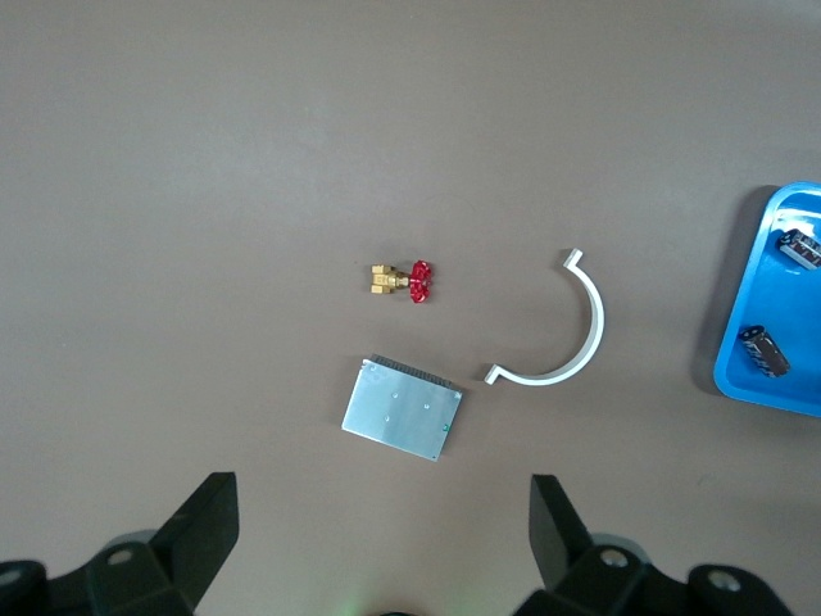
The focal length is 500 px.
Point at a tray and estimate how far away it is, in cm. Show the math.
Pixel: (779, 294)
Edge pixels: (767, 204), (767, 404)
Size in the image = 404 - 204 = 200 px
Actual size ≈ 24.0 cm
Depth = focal length · actual size / size in the image = 500 · 24.0 / 200 = 60.0 cm
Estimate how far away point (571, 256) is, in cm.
59.5
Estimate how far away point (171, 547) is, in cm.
11.4
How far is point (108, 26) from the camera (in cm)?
60.8
